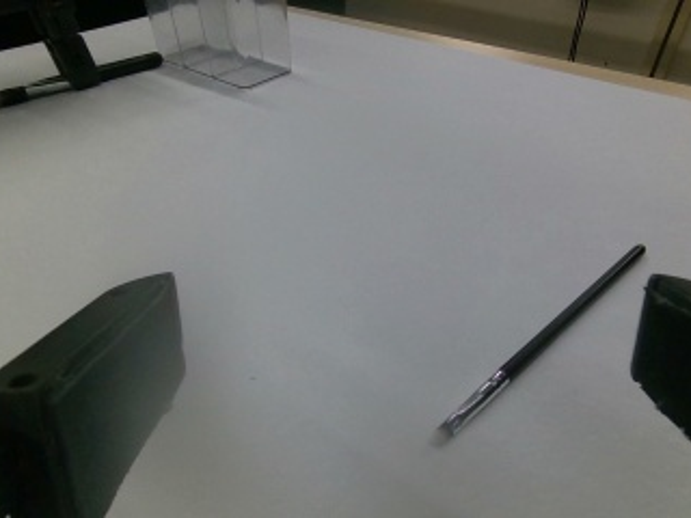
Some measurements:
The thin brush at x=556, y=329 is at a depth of 19 cm.
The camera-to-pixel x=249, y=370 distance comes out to 18 cm.
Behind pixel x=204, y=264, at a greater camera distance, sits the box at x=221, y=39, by 15 cm.
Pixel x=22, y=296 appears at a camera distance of 22 cm.
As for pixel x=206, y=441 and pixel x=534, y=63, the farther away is pixel x=534, y=63.
